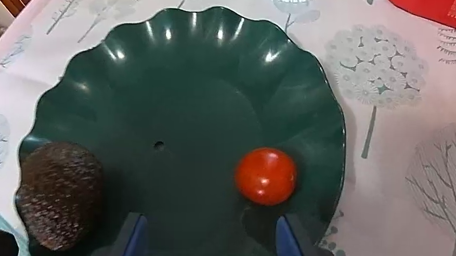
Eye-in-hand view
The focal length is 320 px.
When the rough dark fruit at pixel (59, 198) is dragged toward the photo's centre, which side of it trails, left or right?
left

If I tell someone standing where the camera is to look left of the cherry tomato at pixel (266, 173) to find the rough dark fruit at pixel (59, 198), is that correct advice?
yes

